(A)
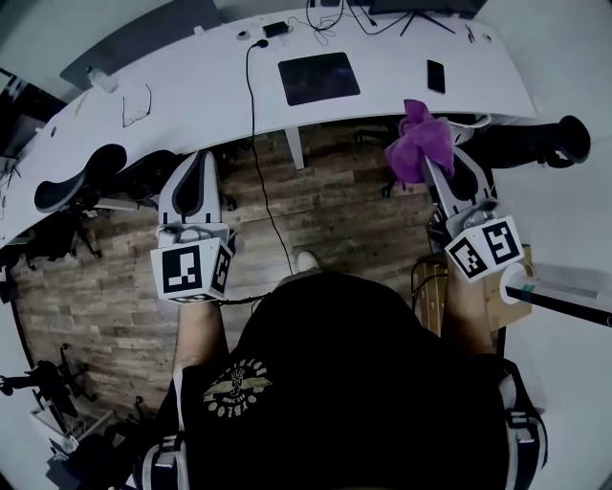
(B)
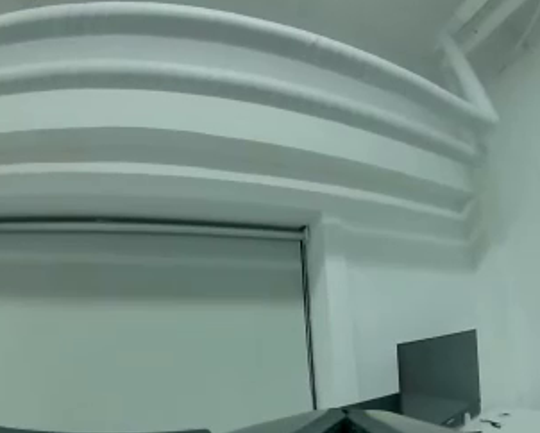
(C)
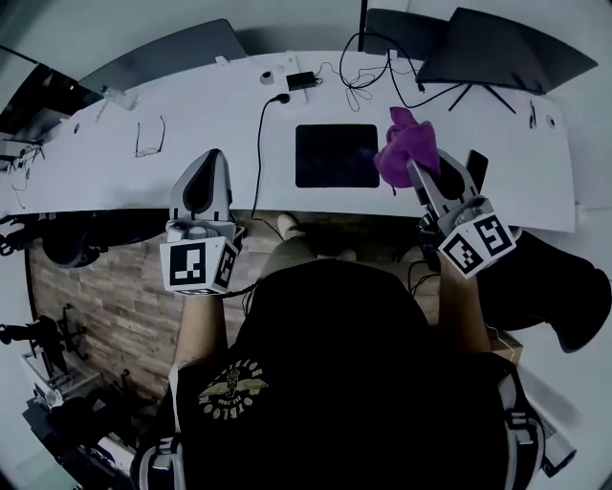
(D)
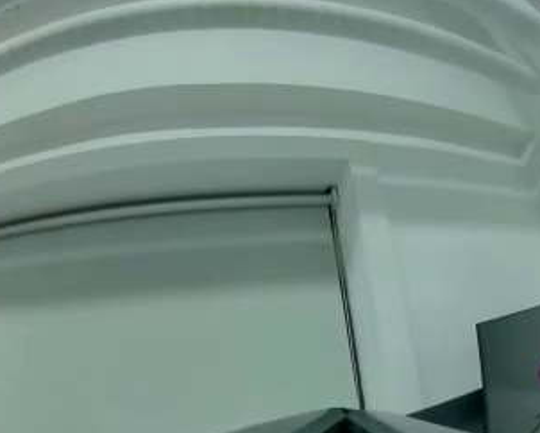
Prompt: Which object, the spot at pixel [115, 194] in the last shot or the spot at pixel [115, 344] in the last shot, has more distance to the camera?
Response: Of the spot at pixel [115, 194] in the last shot and the spot at pixel [115, 344] in the last shot, the camera is farther from the spot at pixel [115, 194] in the last shot.

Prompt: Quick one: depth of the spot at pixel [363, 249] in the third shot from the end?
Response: The scene depth at the spot at pixel [363, 249] in the third shot from the end is 45.1 in.

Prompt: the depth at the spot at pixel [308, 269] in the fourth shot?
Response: The spot at pixel [308, 269] in the fourth shot sits 36.6 in from the camera.

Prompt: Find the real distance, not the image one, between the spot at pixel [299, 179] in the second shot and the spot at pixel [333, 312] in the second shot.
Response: The distance of the spot at pixel [299, 179] in the second shot from the spot at pixel [333, 312] in the second shot is about 23.7 in.

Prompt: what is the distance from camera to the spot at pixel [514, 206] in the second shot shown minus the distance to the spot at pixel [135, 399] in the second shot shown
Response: Depth-wise, the spot at pixel [514, 206] in the second shot shown exceeds the spot at pixel [135, 399] in the second shot shown by 10.0 in.

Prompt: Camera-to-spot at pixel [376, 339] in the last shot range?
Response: By my estimate, the spot at pixel [376, 339] in the last shot is 25.8 in from the camera.

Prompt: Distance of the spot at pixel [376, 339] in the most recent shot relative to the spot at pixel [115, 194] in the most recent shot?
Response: The spot at pixel [376, 339] in the most recent shot lies at a distance from the spot at pixel [115, 194] in the most recent shot of about 39.3 in.

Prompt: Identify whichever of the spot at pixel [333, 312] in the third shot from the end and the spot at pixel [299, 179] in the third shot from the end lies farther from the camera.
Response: Seen from the camera, of the spot at pixel [333, 312] in the third shot from the end and the spot at pixel [299, 179] in the third shot from the end the further one is the spot at pixel [299, 179] in the third shot from the end.

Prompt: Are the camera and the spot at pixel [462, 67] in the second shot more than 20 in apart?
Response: yes

